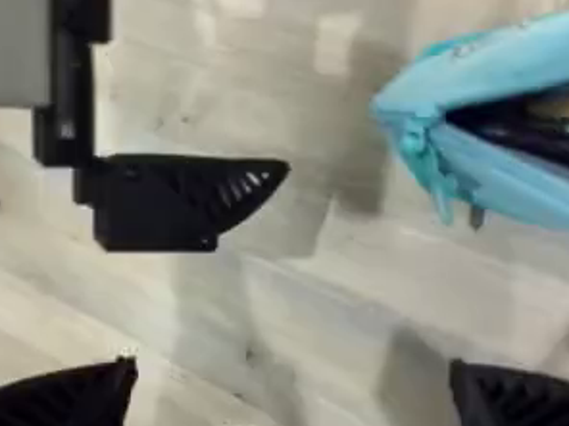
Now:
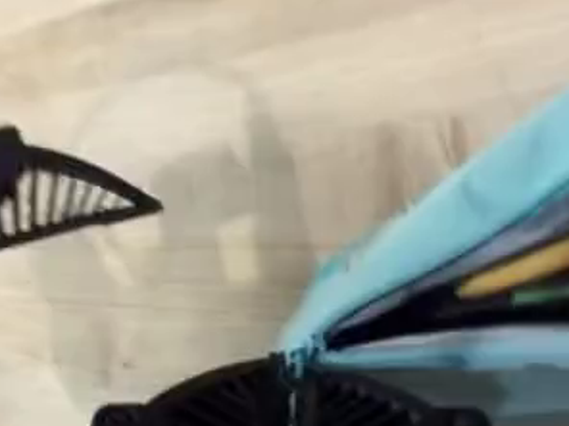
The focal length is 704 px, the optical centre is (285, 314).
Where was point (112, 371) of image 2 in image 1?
[168, 121]
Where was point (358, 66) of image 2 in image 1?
out of view
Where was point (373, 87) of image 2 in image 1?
out of view
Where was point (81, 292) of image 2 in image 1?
[161, 40]
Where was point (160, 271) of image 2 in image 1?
[249, 42]
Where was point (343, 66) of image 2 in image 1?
out of view
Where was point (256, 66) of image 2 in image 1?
out of view
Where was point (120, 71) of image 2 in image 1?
out of view
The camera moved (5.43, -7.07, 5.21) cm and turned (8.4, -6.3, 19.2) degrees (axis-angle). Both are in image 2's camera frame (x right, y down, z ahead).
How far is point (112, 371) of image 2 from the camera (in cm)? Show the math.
Same point in image 1: (168, 121)
Lens distortion: small
Without the rotation = (168, 121) rotated by (-8.4, 6.3, -19.2) degrees = (209, 263)
Shift in y = 263 - 371 = -108 px
Pixels from centre = 263 - 314 = -51 px
Depth = (focal length × move down - pixels from centre × move ahead) / shift = (704 × (-7.07) - (-51) × 5.21) / (-108) = (-4977.28 - (-265.71)) / (-108) = -4711.57 / (-108) = 43.6 cm
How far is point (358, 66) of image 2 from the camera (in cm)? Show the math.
Same point in image 1: out of view, so can't triangulate
Depth by eye ≈ 32.0 cm
